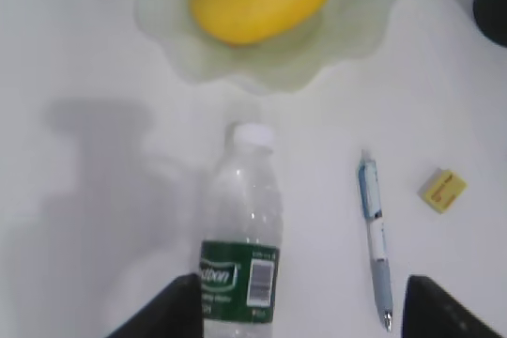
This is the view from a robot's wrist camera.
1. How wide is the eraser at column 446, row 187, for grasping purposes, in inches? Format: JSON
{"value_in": 1.3}
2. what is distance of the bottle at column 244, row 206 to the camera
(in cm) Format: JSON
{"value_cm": 33.8}
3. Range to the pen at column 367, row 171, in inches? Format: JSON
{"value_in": 14.8}
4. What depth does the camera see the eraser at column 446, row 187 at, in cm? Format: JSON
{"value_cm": 37.5}
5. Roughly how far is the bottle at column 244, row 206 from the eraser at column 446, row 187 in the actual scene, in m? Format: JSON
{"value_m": 0.165}
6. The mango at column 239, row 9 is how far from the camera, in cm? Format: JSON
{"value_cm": 36.4}
